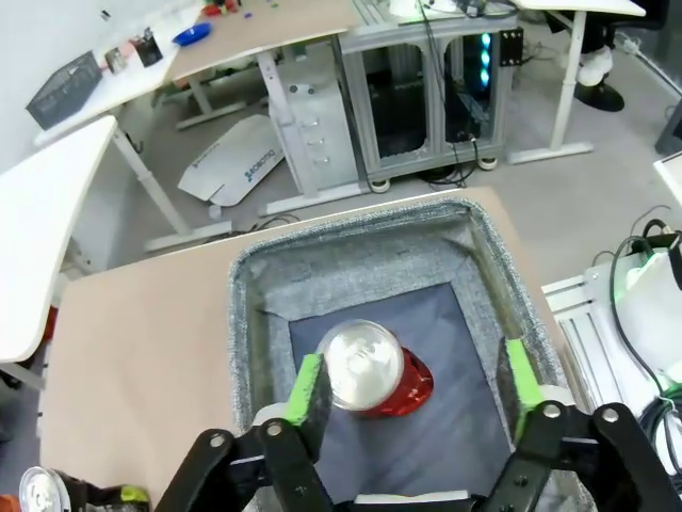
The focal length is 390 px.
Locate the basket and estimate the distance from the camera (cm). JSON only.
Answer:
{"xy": [352, 253], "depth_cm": 35.8}

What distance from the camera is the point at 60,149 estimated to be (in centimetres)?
72.6

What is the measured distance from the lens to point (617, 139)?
150.4cm

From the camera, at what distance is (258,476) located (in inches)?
3.69

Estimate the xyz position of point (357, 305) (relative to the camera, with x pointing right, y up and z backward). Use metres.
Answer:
(0.015, -0.041, -0.363)

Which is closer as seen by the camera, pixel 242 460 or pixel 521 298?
pixel 242 460

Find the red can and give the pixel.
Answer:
(373, 372)

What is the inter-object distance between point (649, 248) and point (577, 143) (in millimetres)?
1377

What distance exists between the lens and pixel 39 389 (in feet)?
4.293

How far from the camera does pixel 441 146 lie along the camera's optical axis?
142.4 centimetres

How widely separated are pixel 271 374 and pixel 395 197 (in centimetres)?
129.0

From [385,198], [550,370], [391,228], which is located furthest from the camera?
[385,198]

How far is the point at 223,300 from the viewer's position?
15.89 inches

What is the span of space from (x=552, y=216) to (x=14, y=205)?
170.8 cm

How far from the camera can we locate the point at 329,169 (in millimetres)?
1559

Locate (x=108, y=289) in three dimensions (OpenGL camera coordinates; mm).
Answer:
(-304, -36, -441)

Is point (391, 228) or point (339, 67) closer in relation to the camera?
point (391, 228)

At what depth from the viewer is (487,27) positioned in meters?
1.033

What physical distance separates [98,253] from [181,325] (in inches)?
62.84
